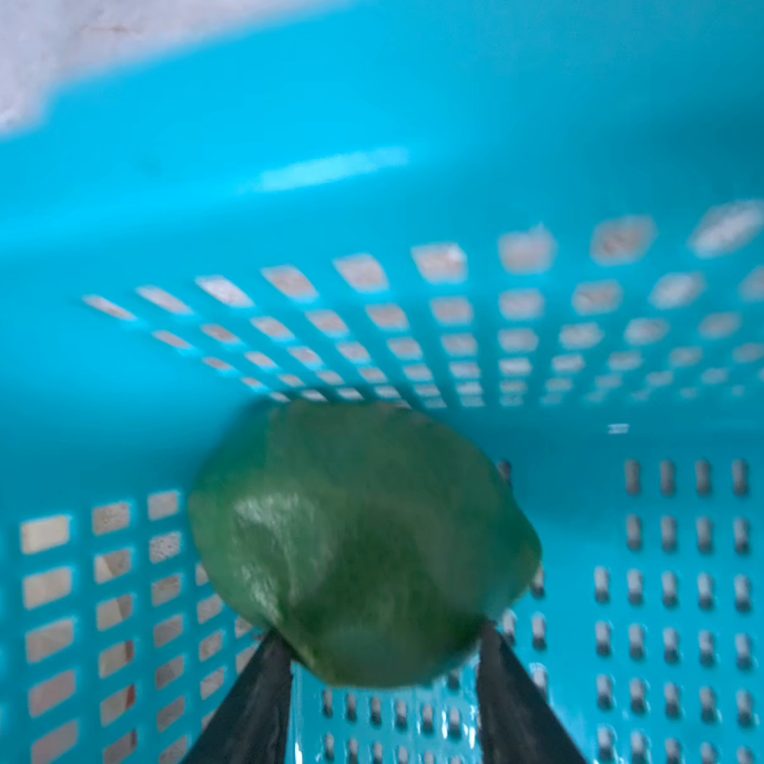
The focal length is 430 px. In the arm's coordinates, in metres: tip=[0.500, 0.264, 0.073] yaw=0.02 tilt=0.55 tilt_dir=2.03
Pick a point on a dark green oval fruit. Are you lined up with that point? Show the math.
Dark green oval fruit: at (365, 537)
Where the gripper would land: (394, 641)
Error right in the image ≈ -0.004 m
Error up in the image ≈ 0.023 m
Image right, in the arm's axes = (cos(yaw), sin(yaw)) = (cos(0.02), sin(0.02)) = (1.000, 0.020)
Image up, in the arm's axes = (-sin(yaw), cos(yaw)) = (-0.020, 1.000)
Move = error right × image right + error up × image up = -0.004 × (1.000, 0.020) + 0.023 × (-0.020, 1.000) = (-0.004, 0.023) m
Target = tip + move = (0.500, 0.264) + (-0.004, 0.023) = (0.496, 0.287) m
Length of the move = √((-0.004)² + 0.023²) = 0.023 m
Lined up (within 0.02 m)? 0.023 ≥ 0.02, so no
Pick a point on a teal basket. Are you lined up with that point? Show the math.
Teal basket: at (642, 234)
Where the gripper would land: (394, 641)
Error right in the image ≈ 0.039 m
Error up in the image ≈ 0.066 m
Image right, in the arm's axes = (cos(yaw), sin(yaw)) = (cos(0.02), sin(0.02)) = (1.000, 0.020)
Image up, in the arm's axes = (-sin(yaw), cos(yaw)) = (-0.020, 1.000)
Move = error right × image right + error up × image up = 0.039 × (1.000, 0.020) + 0.066 × (-0.020, 1.000) = (0.038, 0.067) m
Target = tip + move = (0.500, 0.264) + (0.038, 0.067) = (0.538, 0.331) m
Length of the move = √(0.038² + 0.067²) = 0.077 m
Lined up (within 0.02 m)? 0.077 ≥ 0.02, so no
